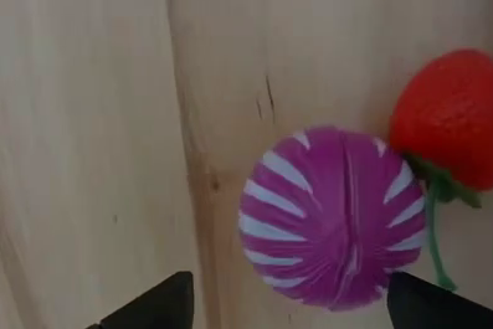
<question>Is the fingertip distance to the strawberry at 465,118 shorter than 10 cm? Yes or no?</question>
<answer>Yes.</answer>
<question>Sighting down the gripper, is the purple ball at 332,219 within 1 cm of that line? Yes or no?</question>
<answer>No.</answer>
